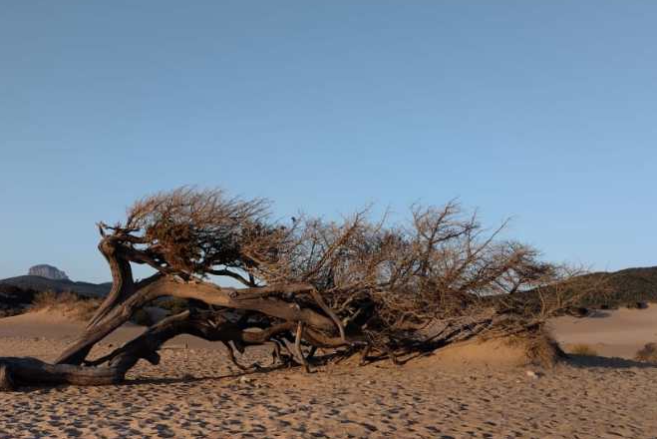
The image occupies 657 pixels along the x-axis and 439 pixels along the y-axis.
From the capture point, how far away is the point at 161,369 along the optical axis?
626 inches

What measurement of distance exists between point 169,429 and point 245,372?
641 cm

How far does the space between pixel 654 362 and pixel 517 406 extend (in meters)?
10.6

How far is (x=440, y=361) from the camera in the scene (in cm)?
1527

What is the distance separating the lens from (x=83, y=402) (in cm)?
1044

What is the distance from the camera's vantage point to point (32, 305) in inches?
1277

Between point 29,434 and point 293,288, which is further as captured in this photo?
point 293,288

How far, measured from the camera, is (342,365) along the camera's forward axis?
49.0ft

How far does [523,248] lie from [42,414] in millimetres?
9297

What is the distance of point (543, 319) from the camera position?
49.2 ft

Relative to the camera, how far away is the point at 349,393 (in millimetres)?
11254

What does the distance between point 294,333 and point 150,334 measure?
8.93ft

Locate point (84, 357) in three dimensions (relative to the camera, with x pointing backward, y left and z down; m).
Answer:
(-13.18, 4.37, 2.48)

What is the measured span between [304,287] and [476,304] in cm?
359

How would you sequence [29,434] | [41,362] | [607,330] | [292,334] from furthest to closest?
[607,330]
[292,334]
[41,362]
[29,434]

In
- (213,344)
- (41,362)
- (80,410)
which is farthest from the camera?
(213,344)

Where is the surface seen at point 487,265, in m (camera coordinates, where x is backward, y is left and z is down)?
(-14.53, -2.87, 0.88)

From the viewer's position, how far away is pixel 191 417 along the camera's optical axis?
9095mm

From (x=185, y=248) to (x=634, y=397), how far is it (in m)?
7.48

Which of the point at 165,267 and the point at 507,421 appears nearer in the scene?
the point at 507,421

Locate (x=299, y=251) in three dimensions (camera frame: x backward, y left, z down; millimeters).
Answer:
(-13566, 527, 586)

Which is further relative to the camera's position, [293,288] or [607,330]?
[607,330]

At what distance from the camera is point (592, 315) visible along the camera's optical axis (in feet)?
147
